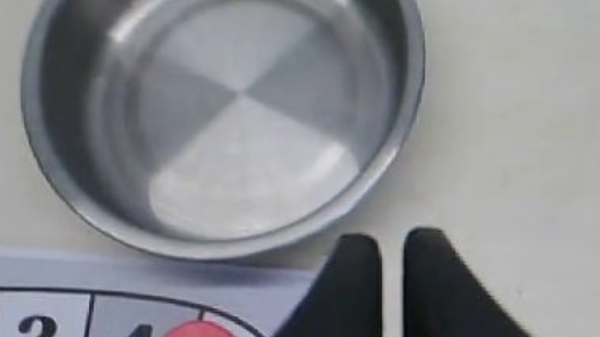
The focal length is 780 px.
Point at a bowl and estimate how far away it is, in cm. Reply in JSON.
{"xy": [225, 62], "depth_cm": 39.4}
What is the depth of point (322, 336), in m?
0.083
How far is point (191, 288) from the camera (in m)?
0.355
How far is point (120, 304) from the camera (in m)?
0.355
